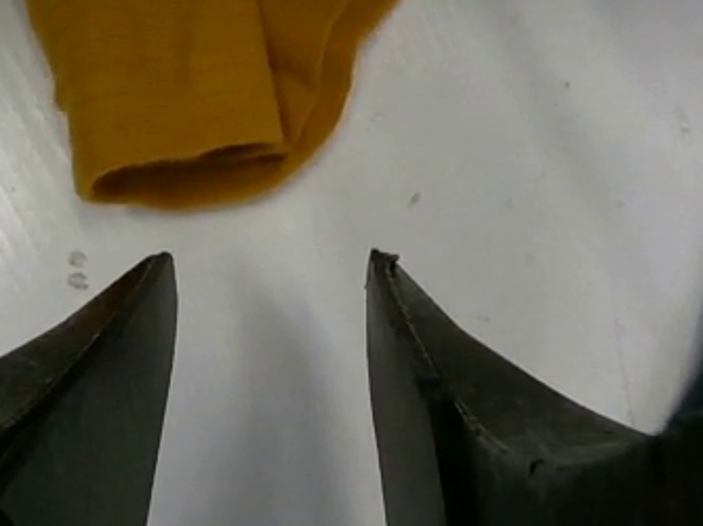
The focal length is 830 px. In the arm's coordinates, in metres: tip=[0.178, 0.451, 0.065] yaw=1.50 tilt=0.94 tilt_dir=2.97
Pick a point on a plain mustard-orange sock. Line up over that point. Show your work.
Plain mustard-orange sock: pixel (198, 32)
Spot straight below the gripper: (248, 263)
Offset right in the picture: about -0.013 m
Offset up in the picture: about 0.049 m
Picture right, in the arm's axes = (cos(yaw), sin(yaw)) = (cos(1.50), sin(1.50)) = (0.071, 0.997)
Picture up, in the arm's axes = (-sin(yaw), cos(yaw)) = (-0.997, 0.071)
Move = offset right * picture right + offset up * picture up = -0.013 * (0.071, 0.997) + 0.049 * (-0.997, 0.071) = (-0.050, -0.009) m
Goal = tip + move = (0.178, 0.451) + (-0.050, -0.009) = (0.128, 0.442) m
Length of the move = sqrt((-0.050)^2 + (-0.009)^2) = 0.051 m
Lined up already (within 0.02 m)? 0.051 >= 0.02, so no
